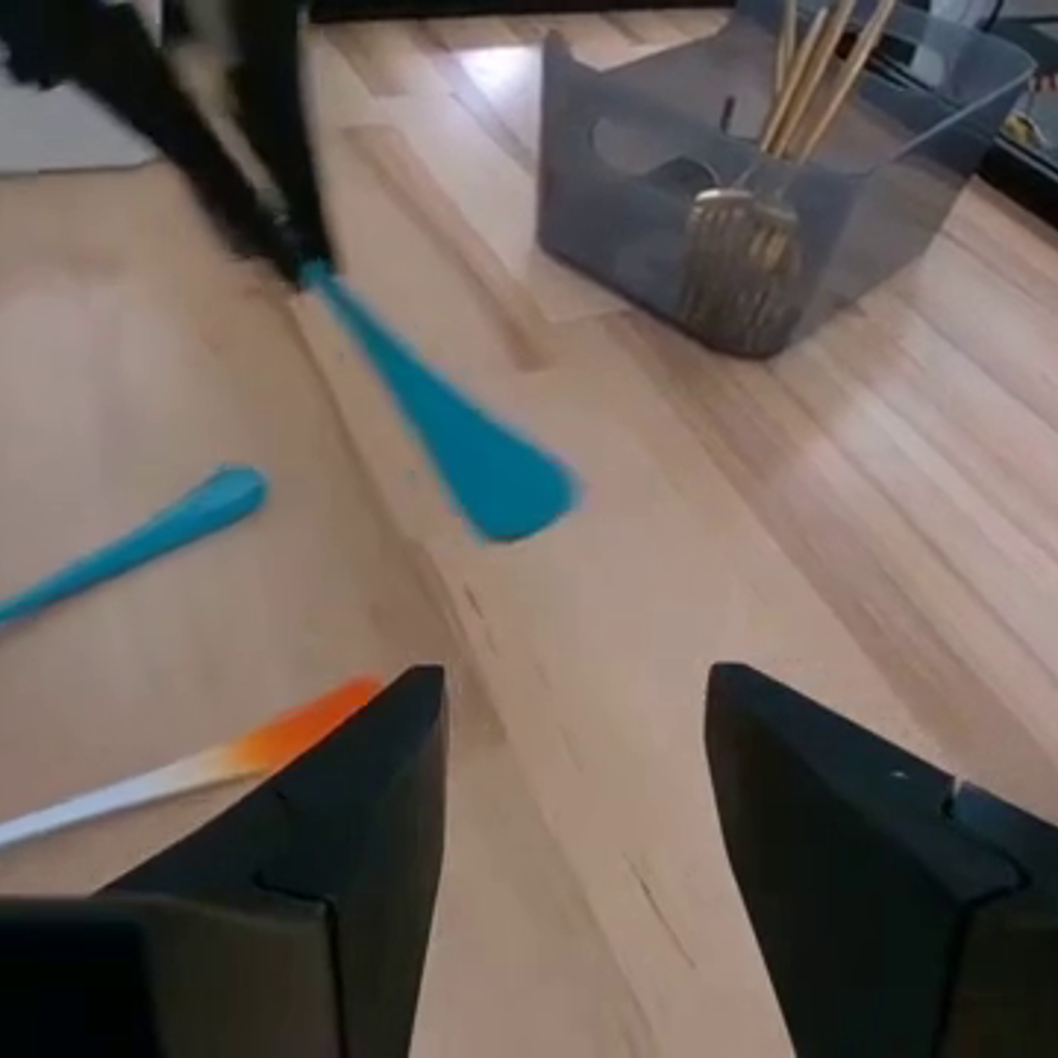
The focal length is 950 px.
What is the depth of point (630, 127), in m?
0.34
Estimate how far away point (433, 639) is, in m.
0.26
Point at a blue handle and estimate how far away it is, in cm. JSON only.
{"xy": [230, 495], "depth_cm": 28.3}
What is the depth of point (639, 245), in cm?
36.7
